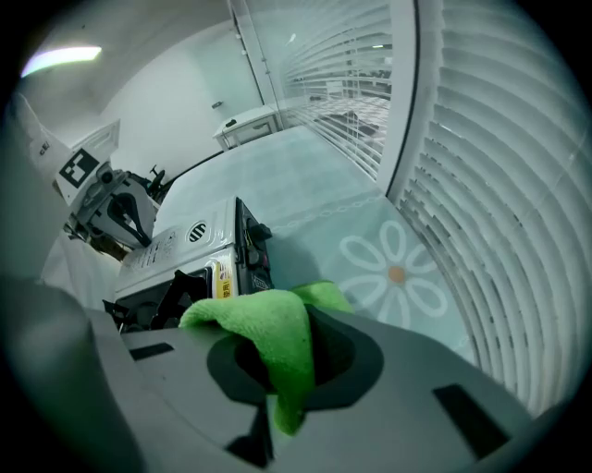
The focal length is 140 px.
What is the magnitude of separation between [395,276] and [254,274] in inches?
6.44

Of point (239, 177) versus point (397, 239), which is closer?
point (397, 239)

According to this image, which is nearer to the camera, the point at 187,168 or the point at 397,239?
the point at 397,239

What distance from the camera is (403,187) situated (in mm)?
191

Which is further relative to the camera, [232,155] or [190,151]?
[190,151]

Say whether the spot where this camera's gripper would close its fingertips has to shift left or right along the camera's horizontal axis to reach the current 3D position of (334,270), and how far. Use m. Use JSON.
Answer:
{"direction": "right", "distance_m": 0.053}

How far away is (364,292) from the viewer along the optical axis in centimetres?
15.0

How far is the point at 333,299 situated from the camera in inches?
5.00

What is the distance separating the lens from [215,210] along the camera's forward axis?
15.1cm

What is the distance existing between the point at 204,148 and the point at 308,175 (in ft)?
11.334

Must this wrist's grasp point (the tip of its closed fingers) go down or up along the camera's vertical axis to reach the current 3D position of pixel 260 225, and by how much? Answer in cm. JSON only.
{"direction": "up", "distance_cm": 6.5}

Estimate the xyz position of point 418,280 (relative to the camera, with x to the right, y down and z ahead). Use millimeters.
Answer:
(153, 56, 141)

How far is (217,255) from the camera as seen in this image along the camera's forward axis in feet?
0.377

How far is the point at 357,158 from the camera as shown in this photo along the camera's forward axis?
10.39 inches

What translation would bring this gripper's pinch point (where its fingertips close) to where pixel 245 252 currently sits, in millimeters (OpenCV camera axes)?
(-40, -38, 13)

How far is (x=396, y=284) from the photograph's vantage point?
0.479 feet

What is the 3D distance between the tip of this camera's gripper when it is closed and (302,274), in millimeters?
71

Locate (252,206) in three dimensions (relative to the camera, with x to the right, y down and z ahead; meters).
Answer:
(-0.090, -0.058, 0.264)

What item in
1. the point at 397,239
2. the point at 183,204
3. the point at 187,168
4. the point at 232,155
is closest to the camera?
the point at 397,239

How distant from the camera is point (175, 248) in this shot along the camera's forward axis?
0.425 feet

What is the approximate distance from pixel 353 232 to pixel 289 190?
14.7 centimetres

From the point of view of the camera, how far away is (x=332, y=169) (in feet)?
0.921

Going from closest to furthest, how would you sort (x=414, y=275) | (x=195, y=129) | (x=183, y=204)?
(x=414, y=275), (x=183, y=204), (x=195, y=129)

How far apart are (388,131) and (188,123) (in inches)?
139.86

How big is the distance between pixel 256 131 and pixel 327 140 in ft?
4.524

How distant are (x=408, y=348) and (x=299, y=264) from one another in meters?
0.152

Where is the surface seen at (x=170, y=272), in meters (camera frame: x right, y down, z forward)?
(-0.133, 0.038, 0.115)
